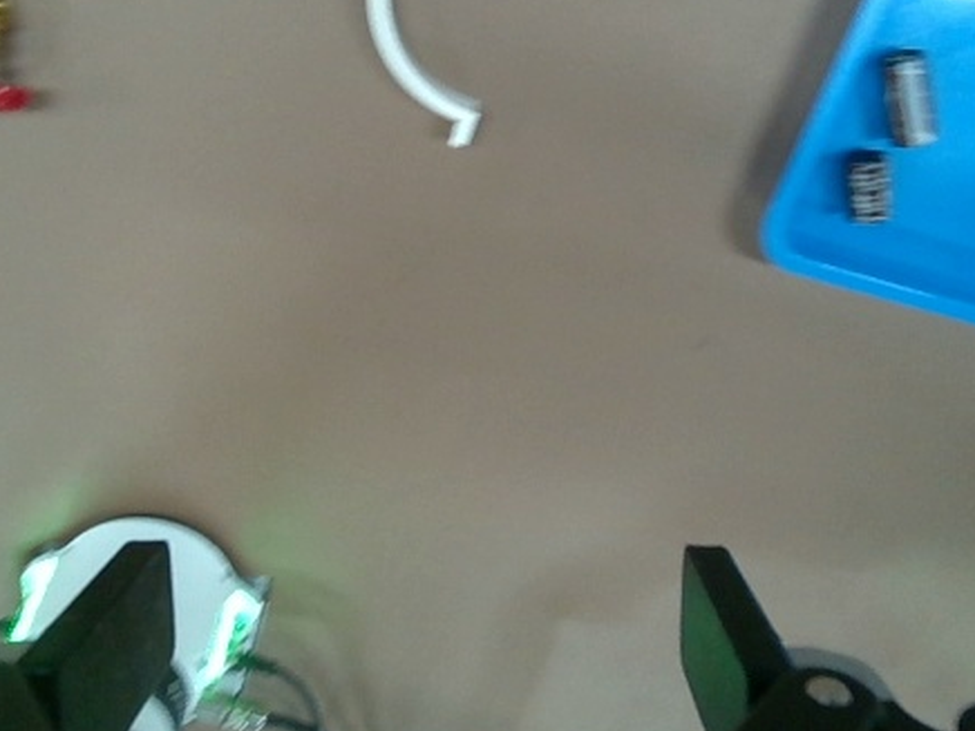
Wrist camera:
Q: How far ahead along the tool axis is the white curved bracket at pixel (441, 99) from the TCP? [centimetres]
A: 40.6 cm
